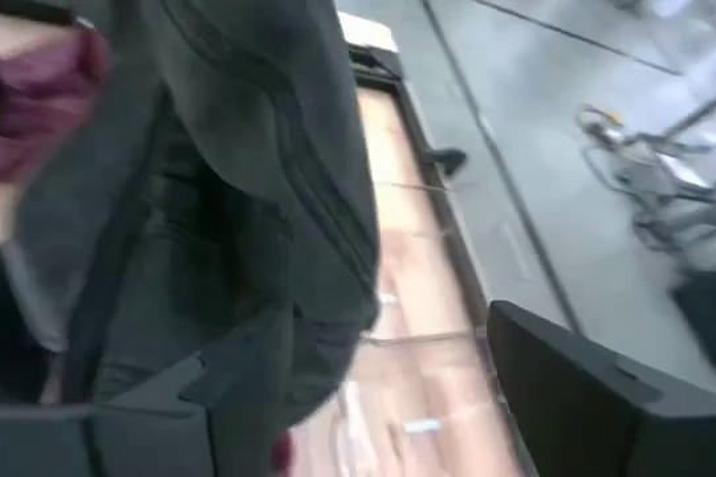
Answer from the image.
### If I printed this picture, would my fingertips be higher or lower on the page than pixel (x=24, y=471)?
Higher.

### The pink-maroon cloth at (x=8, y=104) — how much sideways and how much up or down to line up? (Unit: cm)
29.6 cm left; 3.7 cm up.

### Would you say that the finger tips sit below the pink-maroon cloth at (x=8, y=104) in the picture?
Yes.

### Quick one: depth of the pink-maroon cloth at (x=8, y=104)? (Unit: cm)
Approximately 35.5 cm.

